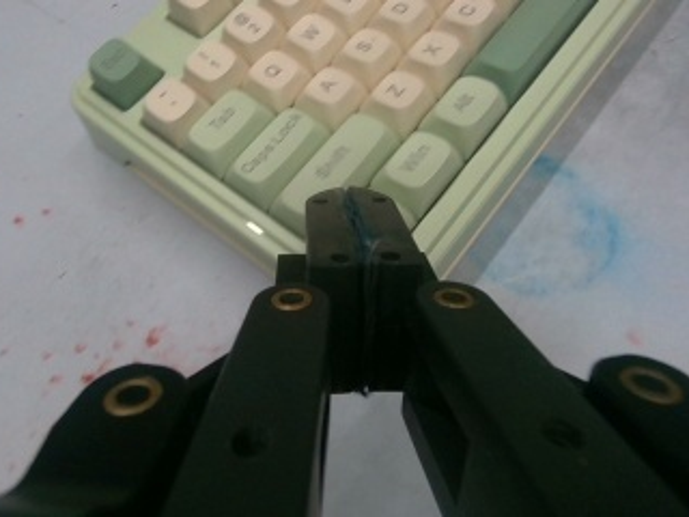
Point (257, 44) is how far from the camera?
A: 6.5cm
B: 9.9cm
C: 15.2cm
Answer: C
Find how much deeper point (225, 145) is than point (397, 270) in this image.
A: 11.0cm
B: 5.4cm
Answer: B
Determine whether point (110, 238) or point (263, 337) is closer to the camera.
A: point (263, 337)
B: point (110, 238)
Answer: A
How much distance separates the camera from point (380, 158)?
A: 13.5cm
B: 6.4cm
C: 28.6cm
Answer: A
Give me the range from the camera to point (423, 418).
A: 13.8cm
B: 2.9cm
C: 8.2cm
D: 4.9cm
Answer: C
How far would I have to move to get from point (225, 145) to point (380, 158) in a straight line?
A: 30.2cm
B: 8.7cm
C: 16.2cm
D: 4.7cm
Answer: D
Point (423, 418) and point (263, 337): distance?
A: 3.3cm
B: 5.1cm
Answer: A
Any idea how far point (110, 238) is from point (397, 270)?
A: 7.4cm
B: 22.2cm
C: 12.8cm
Answer: C
